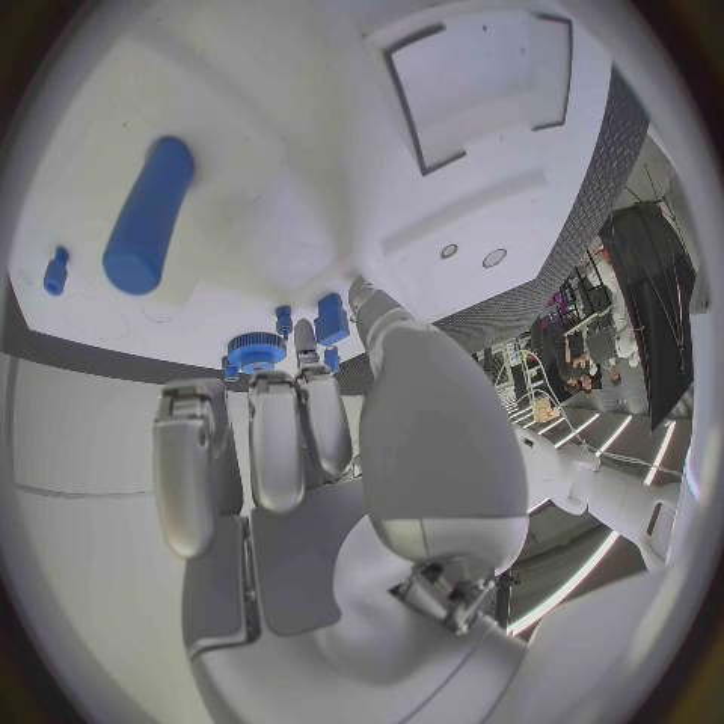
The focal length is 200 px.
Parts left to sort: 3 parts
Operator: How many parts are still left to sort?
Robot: 3 parts
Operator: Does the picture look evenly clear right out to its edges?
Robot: No, the wide fisheye view is strongly curved and darkens at the corners.
Operator: Which is closest to the camera between the gear at (257, 352) and pixel (490, 266)? Tell me briefly.
Robot: Closer: pixel (490, 266)
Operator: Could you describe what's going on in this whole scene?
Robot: A silver-grey robot hand reaches toward a white work surface with several blue parts on it, seen through a fisheye lens. Off to the right, there is a busy room with bright strip lights, cables and some dark equipment.
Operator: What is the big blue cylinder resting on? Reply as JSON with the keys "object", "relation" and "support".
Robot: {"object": "big blue cylinder", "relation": "on", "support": "white surface"}
